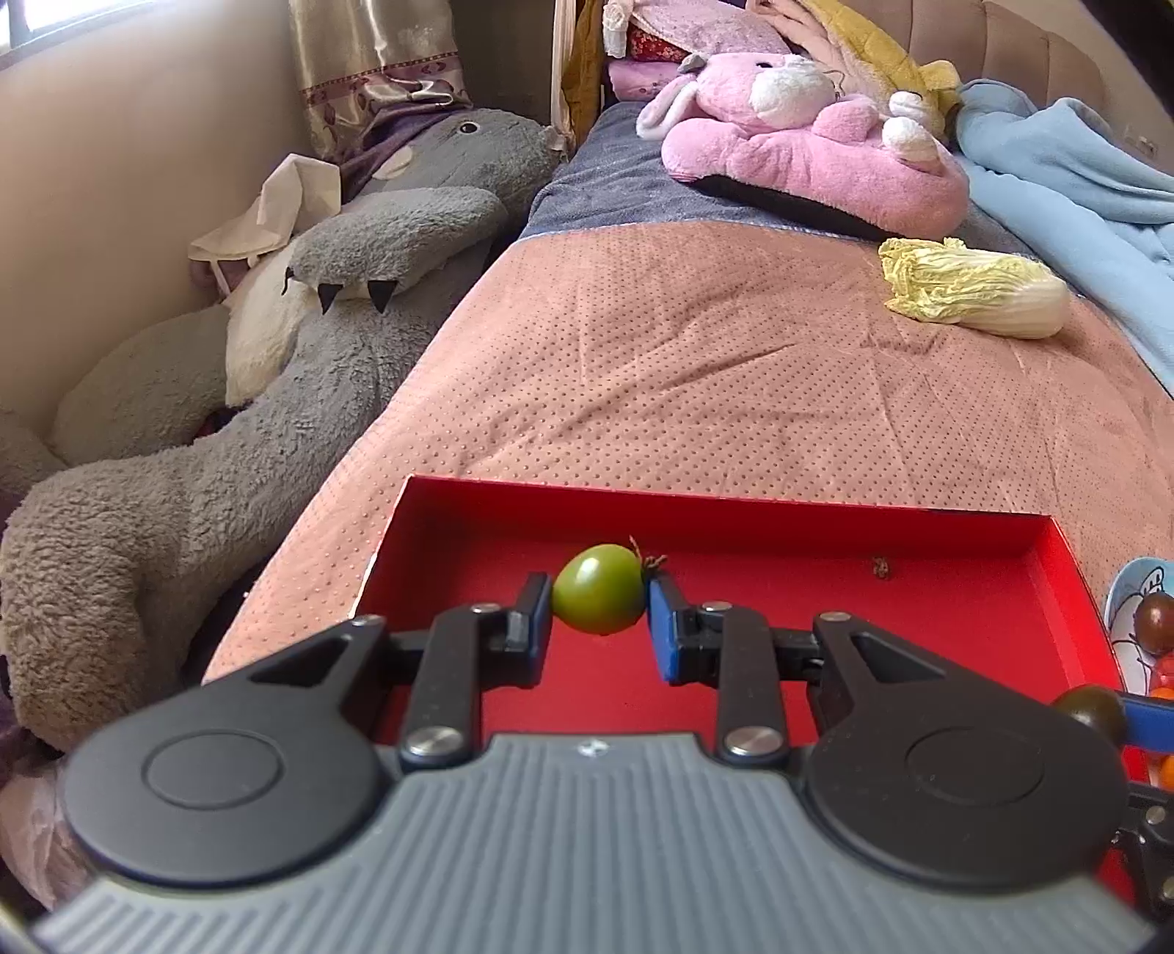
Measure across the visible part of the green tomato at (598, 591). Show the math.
Real span: about 2.5 cm
Endpoints: (598, 545), (598, 634)
Apparent span = 634 - 545 = 89 px
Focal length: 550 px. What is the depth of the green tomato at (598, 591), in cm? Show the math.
Distance from the camera = focal length * real span / apparent span = 550 * 2.5 / 89 = 15.4 cm
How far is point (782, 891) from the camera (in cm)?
3.7
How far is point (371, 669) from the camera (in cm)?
8.3
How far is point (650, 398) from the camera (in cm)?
31.0
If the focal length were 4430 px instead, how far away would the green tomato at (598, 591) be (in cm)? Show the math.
Distance from the camera = focal length * real span / apparent span = 4430 * 2.5 / 89 = 124.4 cm
